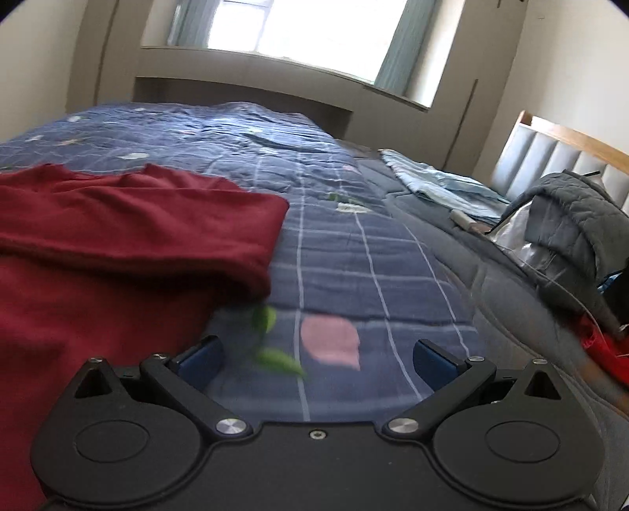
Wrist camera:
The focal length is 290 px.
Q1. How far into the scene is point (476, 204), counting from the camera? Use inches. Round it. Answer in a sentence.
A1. Point (476, 204) appears at a camera distance of 34 in.

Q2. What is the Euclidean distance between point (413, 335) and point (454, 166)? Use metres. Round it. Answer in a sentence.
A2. distance from point (413, 335) to point (454, 166) is roughly 2.04 m

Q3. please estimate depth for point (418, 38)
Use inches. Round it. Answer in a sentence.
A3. The estimated depth of point (418, 38) from the camera is 65 in.

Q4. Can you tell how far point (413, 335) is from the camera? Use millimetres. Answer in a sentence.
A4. Point (413, 335) is at a depth of 209 mm.

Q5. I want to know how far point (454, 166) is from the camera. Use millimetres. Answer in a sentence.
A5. The range from the camera to point (454, 166) is 1856 mm.

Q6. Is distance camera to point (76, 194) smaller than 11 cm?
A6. Nope.

